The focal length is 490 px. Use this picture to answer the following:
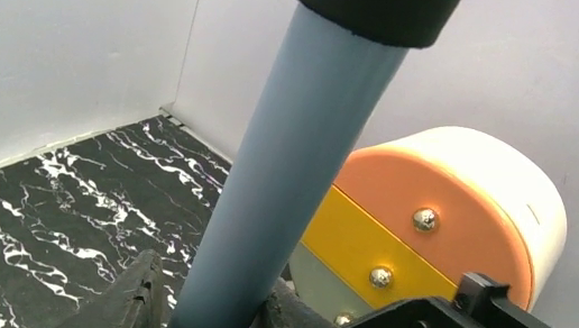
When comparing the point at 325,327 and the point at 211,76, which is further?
the point at 211,76

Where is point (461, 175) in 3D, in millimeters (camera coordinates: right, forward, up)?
(143, 437, -11)

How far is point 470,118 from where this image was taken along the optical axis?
65.9 cm

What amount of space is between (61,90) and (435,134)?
470 millimetres

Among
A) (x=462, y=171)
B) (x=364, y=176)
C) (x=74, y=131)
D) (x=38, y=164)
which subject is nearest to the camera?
(x=462, y=171)

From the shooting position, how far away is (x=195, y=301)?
0.106m

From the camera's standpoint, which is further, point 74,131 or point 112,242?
point 74,131

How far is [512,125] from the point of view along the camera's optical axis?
0.641 metres

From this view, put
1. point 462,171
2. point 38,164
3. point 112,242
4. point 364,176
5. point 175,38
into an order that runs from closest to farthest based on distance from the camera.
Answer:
point 462,171 < point 364,176 < point 112,242 < point 38,164 < point 175,38

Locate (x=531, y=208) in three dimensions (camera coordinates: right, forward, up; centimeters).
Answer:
(21.4, 46.8, -4.1)

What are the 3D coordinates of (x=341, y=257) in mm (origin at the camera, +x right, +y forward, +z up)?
(52, 506, -97)

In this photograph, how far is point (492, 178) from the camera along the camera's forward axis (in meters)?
0.457

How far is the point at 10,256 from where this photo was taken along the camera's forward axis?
1.538 ft

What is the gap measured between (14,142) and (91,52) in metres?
0.160

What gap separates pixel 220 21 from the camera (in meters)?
0.787

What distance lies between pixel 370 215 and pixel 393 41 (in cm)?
41.5

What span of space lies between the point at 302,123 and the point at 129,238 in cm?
52.7

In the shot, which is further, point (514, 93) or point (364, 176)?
point (514, 93)

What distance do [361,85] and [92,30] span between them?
637 millimetres

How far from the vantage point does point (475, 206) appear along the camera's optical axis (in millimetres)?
427

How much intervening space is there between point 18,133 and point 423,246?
50.3 cm

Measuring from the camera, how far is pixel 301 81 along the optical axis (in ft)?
0.261

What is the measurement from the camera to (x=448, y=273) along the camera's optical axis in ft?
1.465
